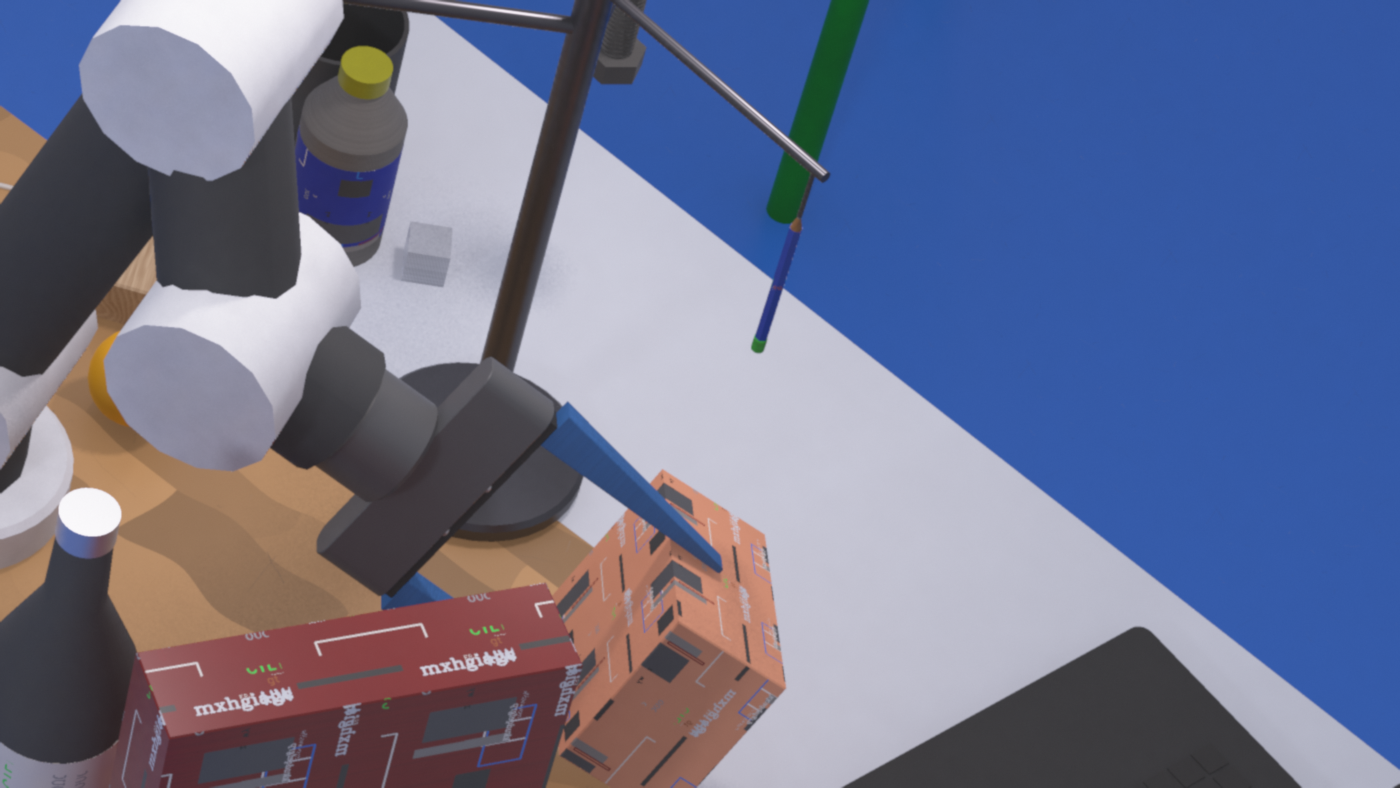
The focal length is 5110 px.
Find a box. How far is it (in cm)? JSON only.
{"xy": [669, 647], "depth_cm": 261.1}
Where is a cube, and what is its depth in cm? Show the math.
Position in the image: (427, 254)
Opposite edges: (422, 283), (431, 224)
Apparent size = sqrt((431 - 422)^2 + (283 - 224)^2) = 60 px
Real size ≈ 3.5 cm
Distance = focal length * real size / apparent size = 5110 * 3.5 / 60 = 298.1 cm
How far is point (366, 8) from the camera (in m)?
3.050
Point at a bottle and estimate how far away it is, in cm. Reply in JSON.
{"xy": [351, 152], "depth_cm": 294.2}
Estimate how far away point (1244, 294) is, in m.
4.068
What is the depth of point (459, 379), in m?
2.957
